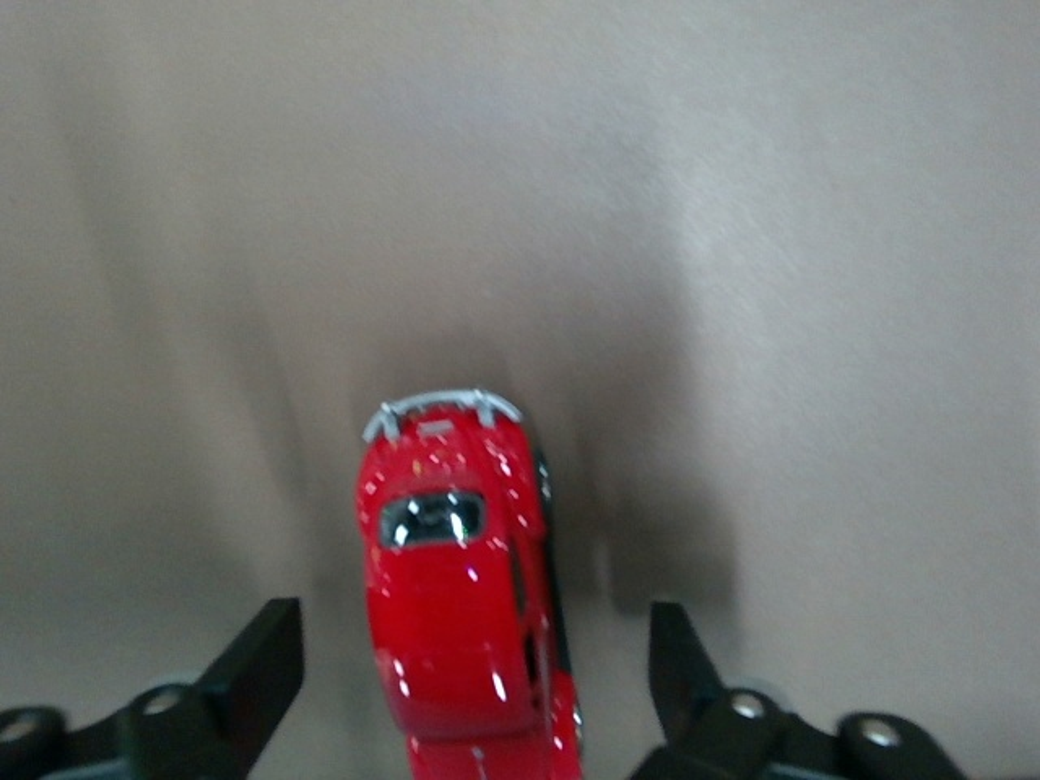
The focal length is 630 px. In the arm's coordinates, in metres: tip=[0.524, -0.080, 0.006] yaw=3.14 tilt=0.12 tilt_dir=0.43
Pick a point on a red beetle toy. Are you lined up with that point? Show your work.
Red beetle toy: pixel (463, 610)
Spot straight below the gripper: (482, 621)
Gap right in the image ≈ 0.002 m
Gap up in the image ≈ 0.020 m
Image right, in the arm's axes = (cos(yaw), sin(yaw)) = (cos(3.14), sin(3.14)) = (-1.000, 0.002)
Image up, in the arm's axes = (-sin(yaw), cos(yaw)) = (-0.002, -1.000)
Move = gap right × image right + gap up × image up = 0.002 × (-1.000, 0.002) + 0.020 × (-0.002, -1.000) = (-0.002, -0.020) m
Target = tip + move = (0.524, -0.080) + (-0.002, -0.020) = (0.522, -0.100) m
Distance to move = √((-0.002)² + (-0.020)²) = 0.02010 m
Lined up (within 0.02 m)? 0.02010 ≥ 0.02, so no
